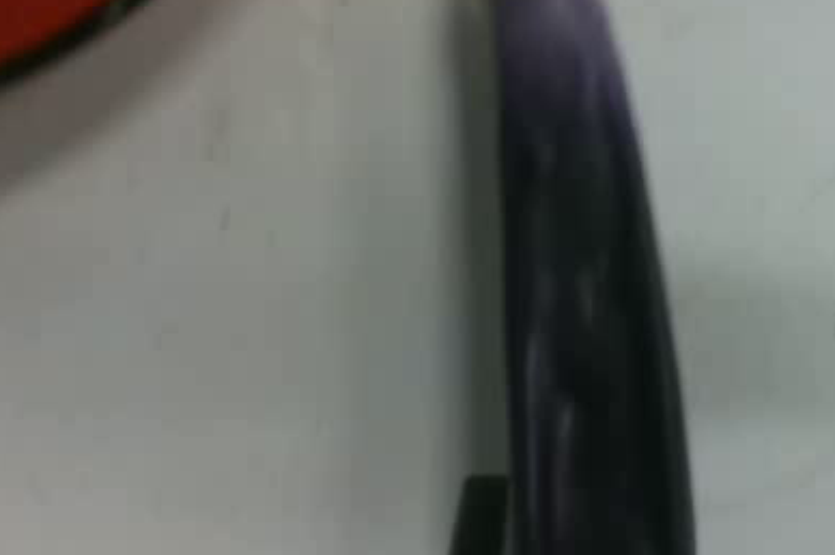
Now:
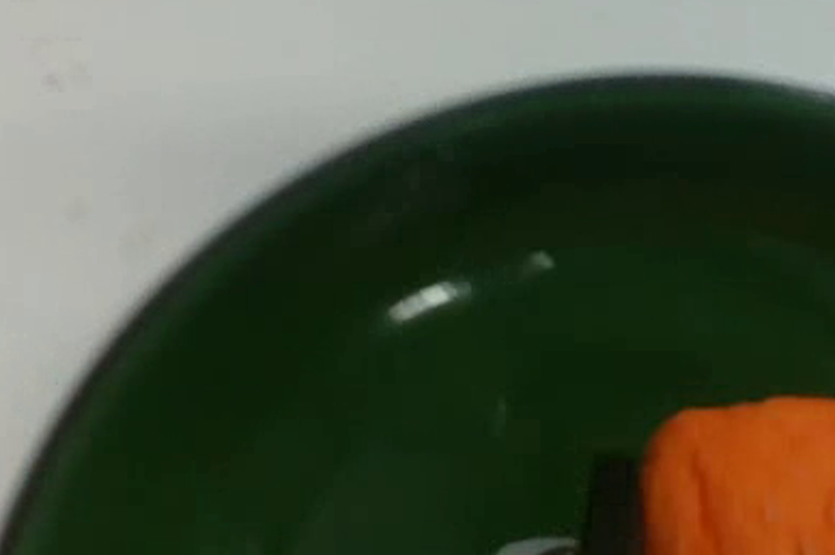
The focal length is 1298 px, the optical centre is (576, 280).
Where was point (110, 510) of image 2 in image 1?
out of view
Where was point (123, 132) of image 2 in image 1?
out of view
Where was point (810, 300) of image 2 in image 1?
out of view
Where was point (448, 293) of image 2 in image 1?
out of view
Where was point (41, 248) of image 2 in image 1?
out of view
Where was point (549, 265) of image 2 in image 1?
out of view
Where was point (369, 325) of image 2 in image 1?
out of view
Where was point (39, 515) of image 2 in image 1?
out of view
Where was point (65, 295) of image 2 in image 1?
out of view
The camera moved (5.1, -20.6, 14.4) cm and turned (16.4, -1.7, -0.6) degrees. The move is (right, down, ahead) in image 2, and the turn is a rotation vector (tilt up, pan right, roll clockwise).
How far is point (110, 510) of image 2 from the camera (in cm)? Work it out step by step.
In image 1: out of view, so can't triangulate
Depth by eye ≈ 22.1 cm
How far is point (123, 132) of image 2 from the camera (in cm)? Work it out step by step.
In image 1: out of view, so can't triangulate
Depth by eye ≈ 28.7 cm
